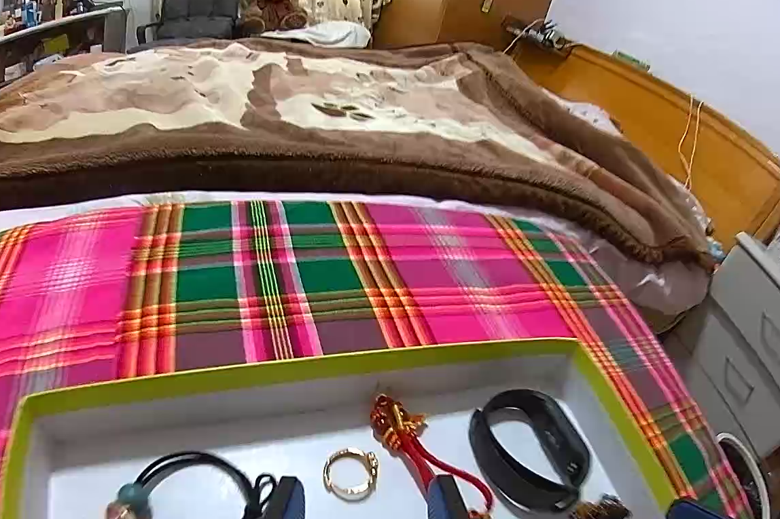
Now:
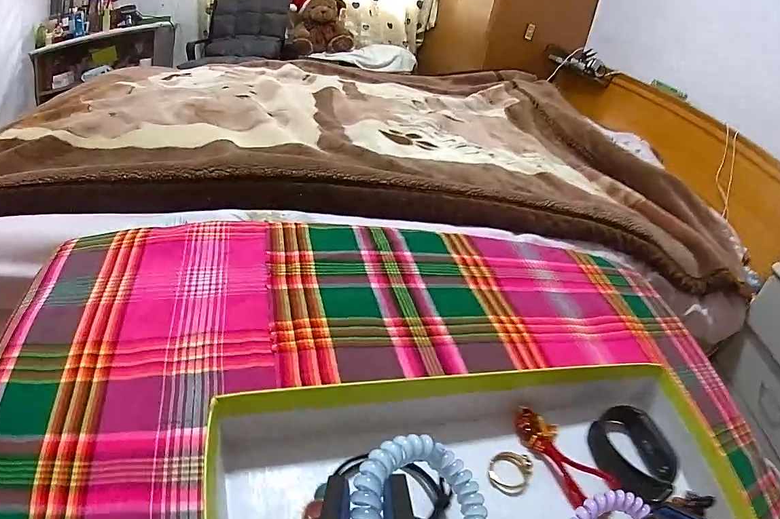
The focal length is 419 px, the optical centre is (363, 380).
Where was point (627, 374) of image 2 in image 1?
[528, 352]
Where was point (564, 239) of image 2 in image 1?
[495, 205]
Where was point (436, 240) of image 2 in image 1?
[323, 210]
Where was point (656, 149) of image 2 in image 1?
[615, 119]
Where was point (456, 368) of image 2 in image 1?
[309, 350]
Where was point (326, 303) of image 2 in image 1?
[180, 287]
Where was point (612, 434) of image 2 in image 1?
[503, 424]
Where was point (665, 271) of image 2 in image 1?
[615, 239]
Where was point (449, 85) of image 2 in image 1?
[401, 59]
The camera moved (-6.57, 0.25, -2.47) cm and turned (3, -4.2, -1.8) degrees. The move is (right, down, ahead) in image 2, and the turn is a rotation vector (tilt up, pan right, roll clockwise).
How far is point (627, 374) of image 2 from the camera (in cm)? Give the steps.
Same point in image 1: (528, 352)
Lens distortion: too large to triangulate
Estimated depth ~ 22.7 cm
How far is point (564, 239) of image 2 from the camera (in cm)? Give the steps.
Same point in image 1: (495, 205)
Lens distortion: too large to triangulate
Estimated depth ~ 50.0 cm
